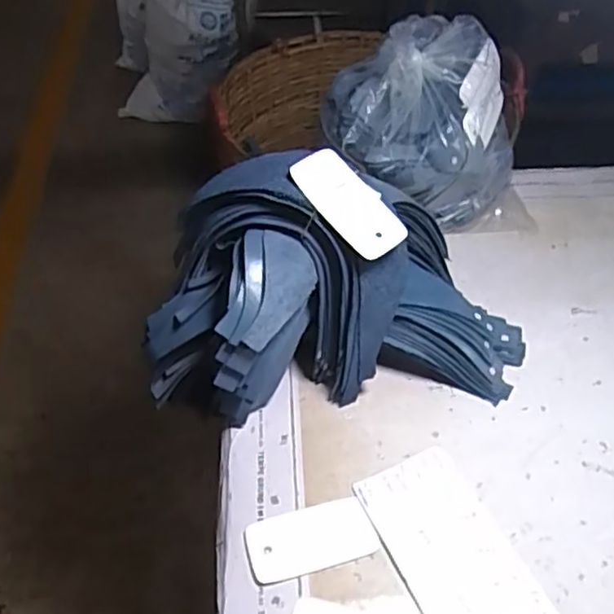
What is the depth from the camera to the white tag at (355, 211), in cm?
52.7
